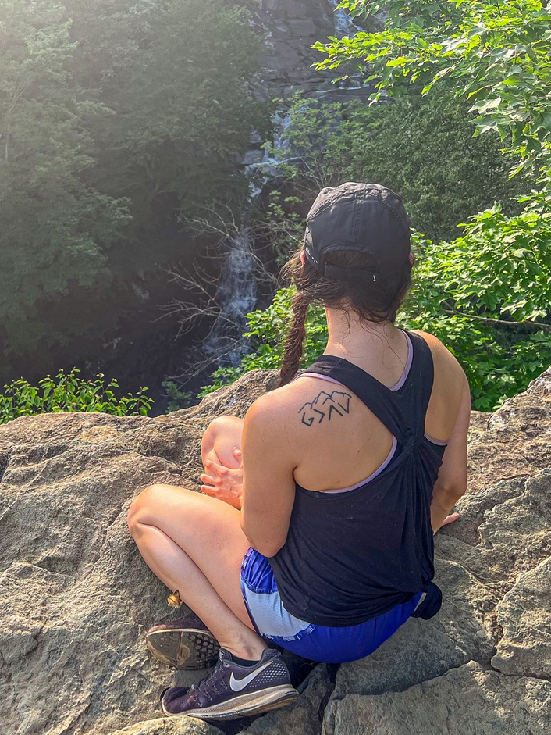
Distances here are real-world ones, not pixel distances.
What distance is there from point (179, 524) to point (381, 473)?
0.76 metres

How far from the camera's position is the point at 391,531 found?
1706 mm

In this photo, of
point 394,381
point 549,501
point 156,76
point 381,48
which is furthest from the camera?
point 156,76

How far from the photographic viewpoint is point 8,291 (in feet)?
47.9

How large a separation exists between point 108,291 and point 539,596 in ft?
52.9

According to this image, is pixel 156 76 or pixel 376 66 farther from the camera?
pixel 156 76

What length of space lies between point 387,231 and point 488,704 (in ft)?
4.58

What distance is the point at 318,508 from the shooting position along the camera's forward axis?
1678mm

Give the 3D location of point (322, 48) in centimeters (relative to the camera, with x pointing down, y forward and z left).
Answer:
(-306, 617, -45)

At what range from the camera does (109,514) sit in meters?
2.54

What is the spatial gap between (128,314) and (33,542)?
15573 mm

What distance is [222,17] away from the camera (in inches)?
708

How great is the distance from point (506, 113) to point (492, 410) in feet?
9.00

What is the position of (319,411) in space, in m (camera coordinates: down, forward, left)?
(0.11, 1.55, -0.11)

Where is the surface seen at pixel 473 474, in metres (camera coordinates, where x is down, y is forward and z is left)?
(0.46, 2.76, -0.85)

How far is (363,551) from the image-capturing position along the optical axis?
1.71 metres

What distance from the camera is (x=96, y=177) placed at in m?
16.4

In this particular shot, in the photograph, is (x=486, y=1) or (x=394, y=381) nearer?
(x=394, y=381)

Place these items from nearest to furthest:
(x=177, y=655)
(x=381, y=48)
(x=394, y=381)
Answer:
(x=394, y=381) → (x=177, y=655) → (x=381, y=48)

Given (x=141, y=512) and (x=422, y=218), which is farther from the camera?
(x=422, y=218)

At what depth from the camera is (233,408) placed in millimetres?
3611

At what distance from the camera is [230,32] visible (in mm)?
18266

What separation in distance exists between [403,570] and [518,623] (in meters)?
0.58
